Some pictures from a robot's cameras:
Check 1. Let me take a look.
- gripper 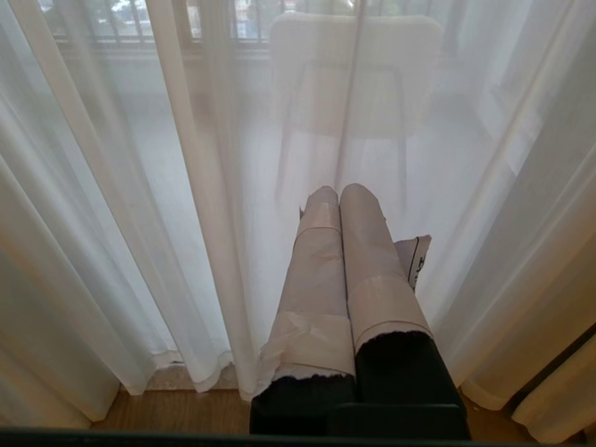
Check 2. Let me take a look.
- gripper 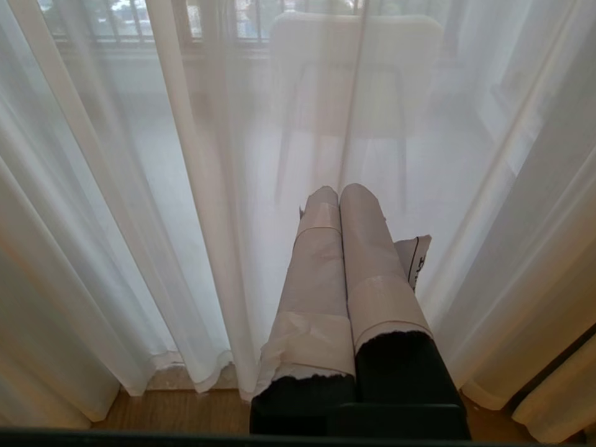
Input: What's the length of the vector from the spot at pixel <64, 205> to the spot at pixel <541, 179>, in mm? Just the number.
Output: 735
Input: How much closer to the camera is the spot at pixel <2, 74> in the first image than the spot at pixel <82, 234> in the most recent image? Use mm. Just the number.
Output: 200
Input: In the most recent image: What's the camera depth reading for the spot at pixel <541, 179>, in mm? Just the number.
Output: 585
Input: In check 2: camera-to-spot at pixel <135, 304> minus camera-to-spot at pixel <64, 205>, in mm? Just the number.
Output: 208
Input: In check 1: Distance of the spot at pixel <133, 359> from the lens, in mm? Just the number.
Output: 941
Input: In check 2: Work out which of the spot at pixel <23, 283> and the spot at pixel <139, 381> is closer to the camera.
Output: spot at pixel <23, 283>
